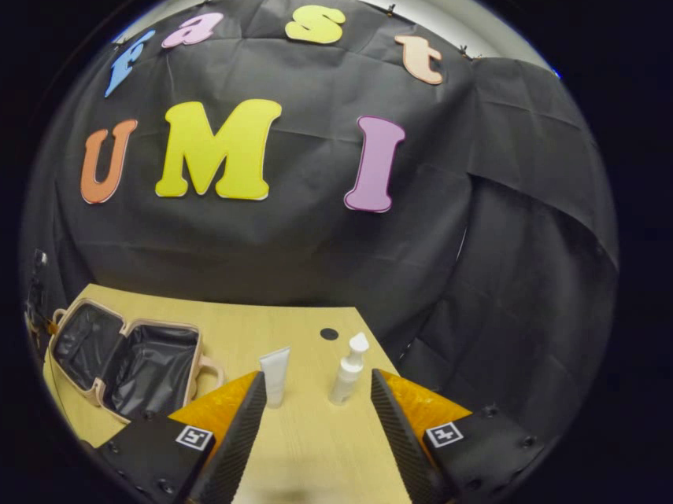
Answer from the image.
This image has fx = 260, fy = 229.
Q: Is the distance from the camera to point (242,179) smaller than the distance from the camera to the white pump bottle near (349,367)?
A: no
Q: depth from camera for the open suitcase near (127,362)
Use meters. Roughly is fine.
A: 0.38 m
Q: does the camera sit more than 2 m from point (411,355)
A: no
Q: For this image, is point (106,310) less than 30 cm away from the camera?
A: no
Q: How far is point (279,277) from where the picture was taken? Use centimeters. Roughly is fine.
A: 80 cm
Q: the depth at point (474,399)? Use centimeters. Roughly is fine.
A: 80 cm
